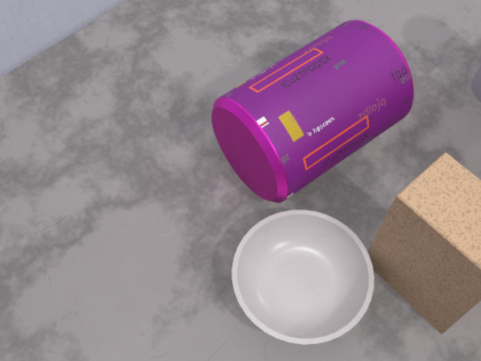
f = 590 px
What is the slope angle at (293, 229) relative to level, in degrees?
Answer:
About 49°
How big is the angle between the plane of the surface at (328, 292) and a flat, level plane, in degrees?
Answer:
About 0°
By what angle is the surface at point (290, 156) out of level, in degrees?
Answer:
About 50°
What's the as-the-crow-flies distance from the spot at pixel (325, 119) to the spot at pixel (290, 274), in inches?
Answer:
About 4 inches
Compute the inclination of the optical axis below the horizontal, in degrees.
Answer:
About 61°
